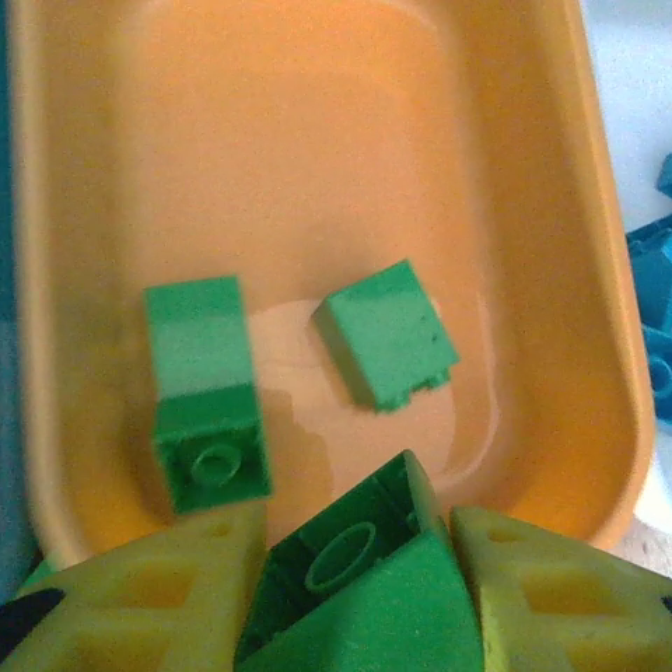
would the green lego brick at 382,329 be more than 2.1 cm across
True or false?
true

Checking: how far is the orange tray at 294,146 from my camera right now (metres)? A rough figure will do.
~0.22 m

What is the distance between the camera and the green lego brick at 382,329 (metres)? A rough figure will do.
~0.18 m

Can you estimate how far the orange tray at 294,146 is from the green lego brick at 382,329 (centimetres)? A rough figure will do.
~9 cm

